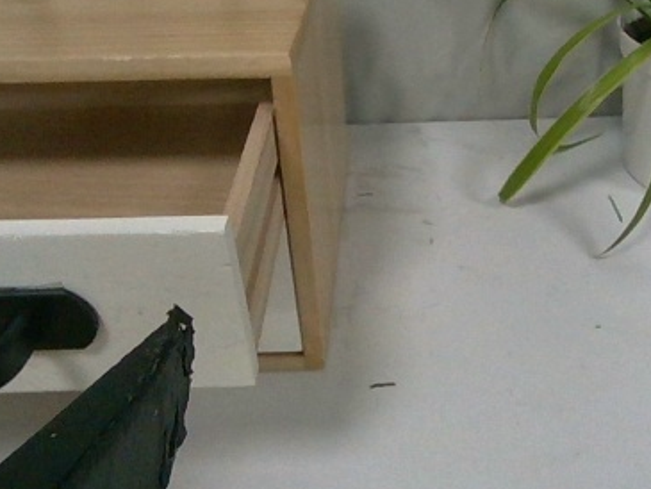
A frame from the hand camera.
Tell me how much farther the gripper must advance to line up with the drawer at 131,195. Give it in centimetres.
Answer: About 24.1 cm.
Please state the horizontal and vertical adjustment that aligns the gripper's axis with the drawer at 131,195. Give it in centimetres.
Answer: Left by 14.8 cm, down by 13.1 cm.
